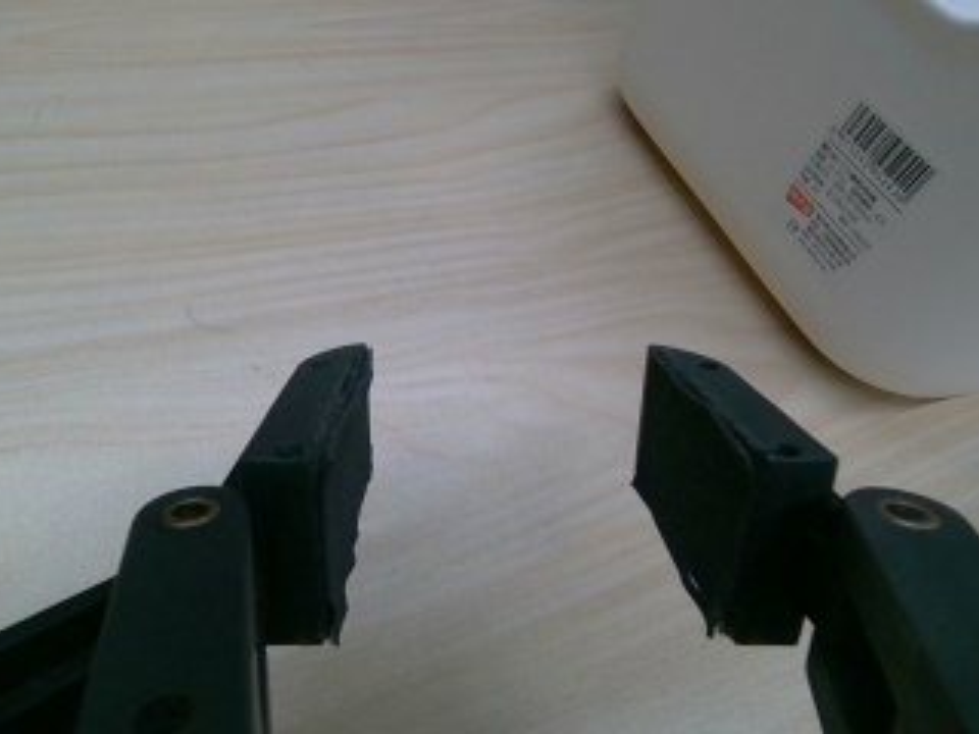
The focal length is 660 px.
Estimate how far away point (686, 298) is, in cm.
19.6
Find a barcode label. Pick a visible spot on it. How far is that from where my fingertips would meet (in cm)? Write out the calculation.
Where the fingertips would meet: pixel (512, 404), depth ≈ 11.2 cm
Barcode label: pixel (888, 154), depth ≈ 14.5 cm
Ahead = object depth − fingertip depth = 14.5 − 11.2 = 3.3 cm
Right of the fingertips ≈ 8.6 cm
Down from the fingertips ≈ -5.3 cm
Total distance = √(ahead² + right² + down²) = √(3.3² + 8.6² + (-5.3)²) = 10.6 cm
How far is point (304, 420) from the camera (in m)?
0.083
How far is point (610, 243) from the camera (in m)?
0.205
